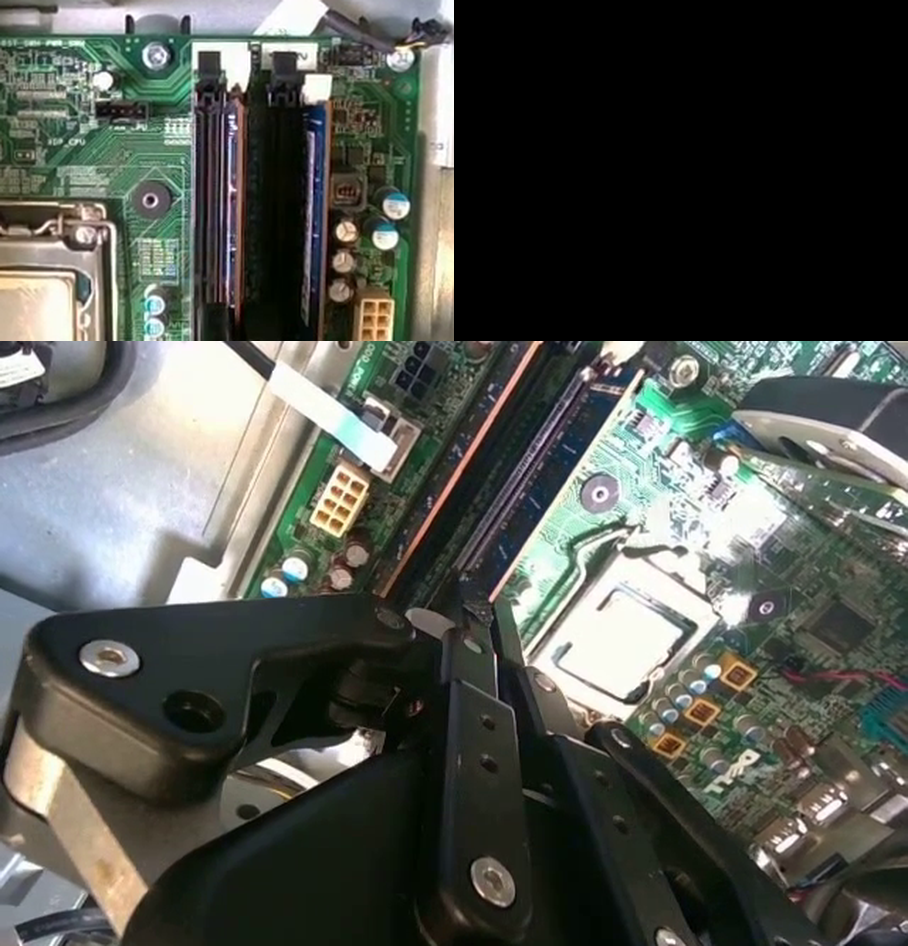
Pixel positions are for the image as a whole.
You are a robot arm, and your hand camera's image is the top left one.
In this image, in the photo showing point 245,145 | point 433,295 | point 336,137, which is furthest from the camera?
point 433,295

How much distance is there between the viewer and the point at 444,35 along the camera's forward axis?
185 millimetres

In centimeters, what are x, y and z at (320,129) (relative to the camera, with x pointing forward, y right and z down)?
(16.0, 2.4, -1.1)

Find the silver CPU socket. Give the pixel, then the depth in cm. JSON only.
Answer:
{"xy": [24, 317], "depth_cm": 18.7}

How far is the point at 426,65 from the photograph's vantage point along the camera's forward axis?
193 millimetres

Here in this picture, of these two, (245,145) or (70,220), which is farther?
(70,220)

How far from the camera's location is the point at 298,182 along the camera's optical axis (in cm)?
16.6

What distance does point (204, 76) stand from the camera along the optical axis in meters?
0.164

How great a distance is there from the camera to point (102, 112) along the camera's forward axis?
182 millimetres

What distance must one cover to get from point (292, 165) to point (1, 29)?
97 mm

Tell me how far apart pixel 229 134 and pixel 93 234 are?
0.057 m

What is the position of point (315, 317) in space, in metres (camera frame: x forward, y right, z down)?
(0.166, 0.023, 0.039)

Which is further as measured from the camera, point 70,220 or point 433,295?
point 433,295

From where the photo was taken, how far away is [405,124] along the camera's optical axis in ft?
0.622

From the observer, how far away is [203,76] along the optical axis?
164mm

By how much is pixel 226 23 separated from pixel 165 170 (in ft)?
0.161

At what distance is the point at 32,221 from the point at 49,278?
0.018 metres

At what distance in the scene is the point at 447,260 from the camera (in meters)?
0.212

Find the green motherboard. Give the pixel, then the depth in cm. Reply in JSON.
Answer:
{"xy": [34, 112], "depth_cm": 18.3}
